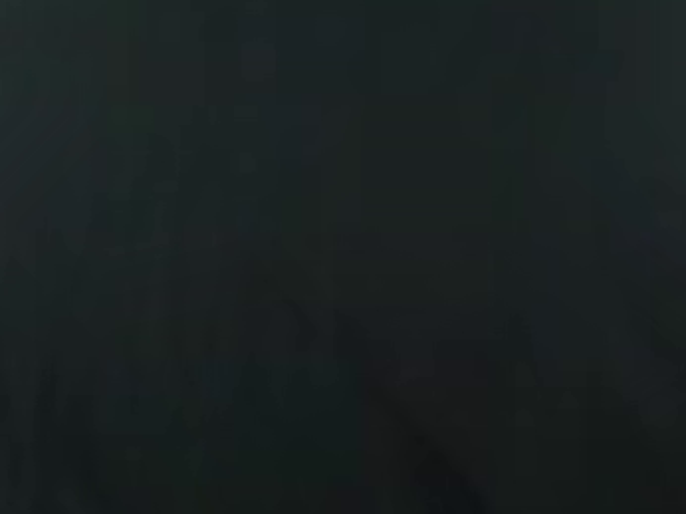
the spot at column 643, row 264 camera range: 0.25 meters
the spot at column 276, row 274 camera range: 0.31 meters
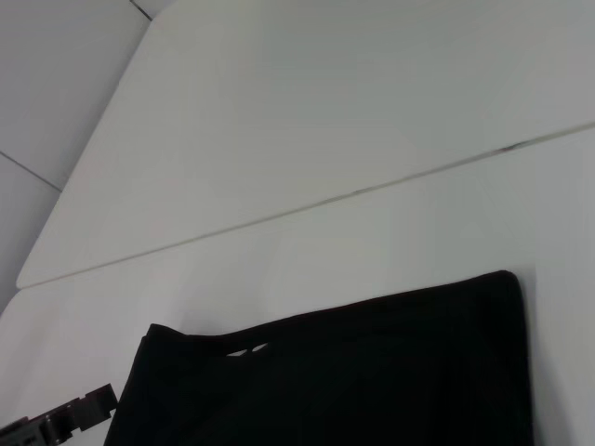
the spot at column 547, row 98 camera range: 0.34 meters
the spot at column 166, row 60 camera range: 0.88 meters
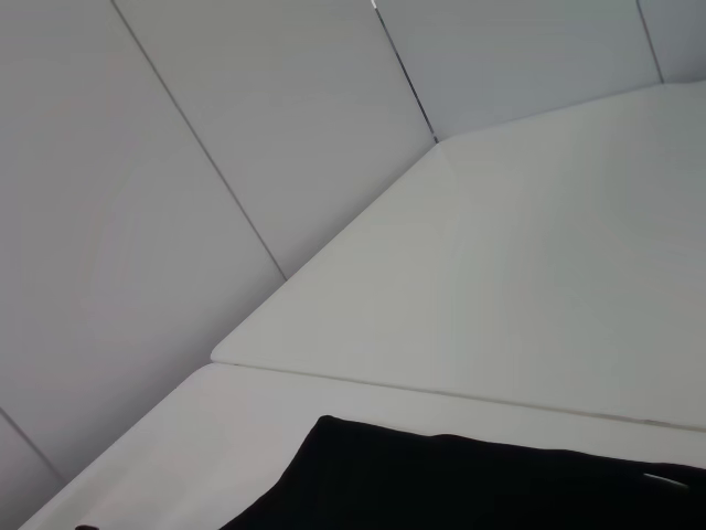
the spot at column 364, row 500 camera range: 0.48 meters
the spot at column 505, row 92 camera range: 1.00 meters
